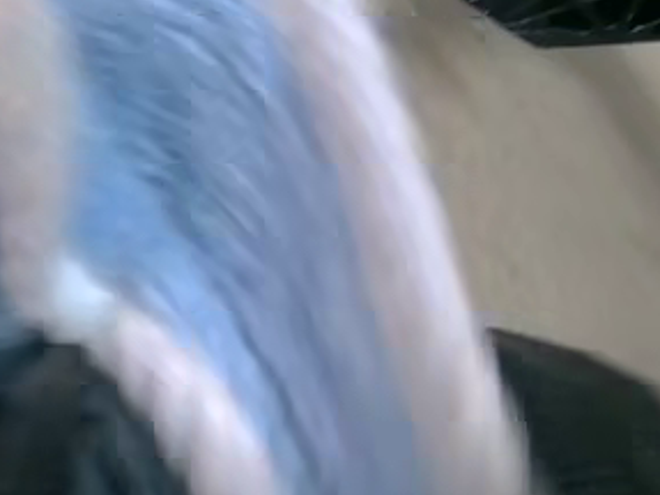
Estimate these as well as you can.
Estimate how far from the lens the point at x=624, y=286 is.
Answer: ~36.6 cm
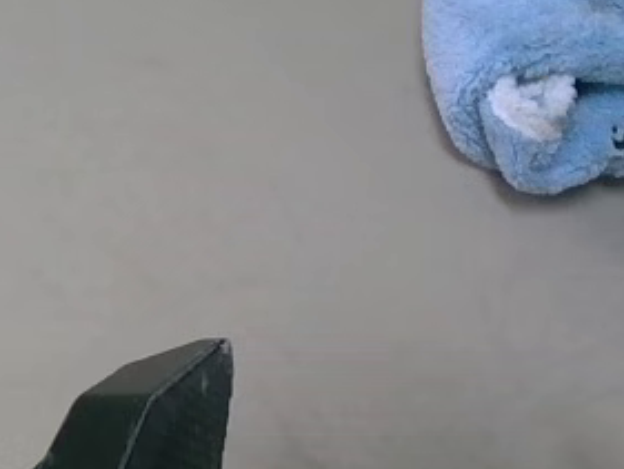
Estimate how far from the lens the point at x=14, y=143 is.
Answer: ~24.0 cm
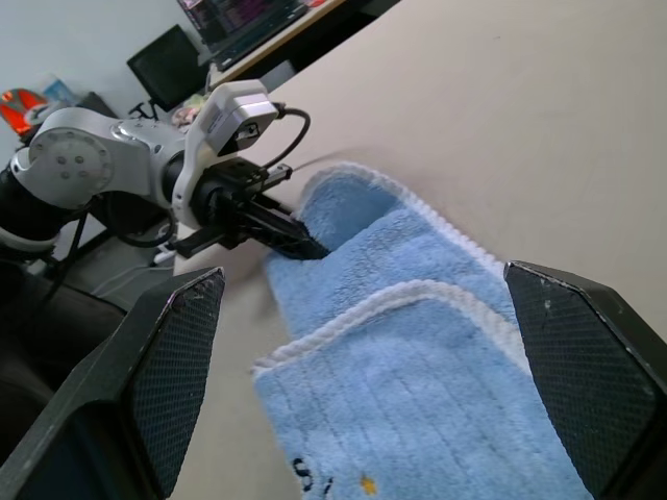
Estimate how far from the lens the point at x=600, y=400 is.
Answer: ~6.6 cm
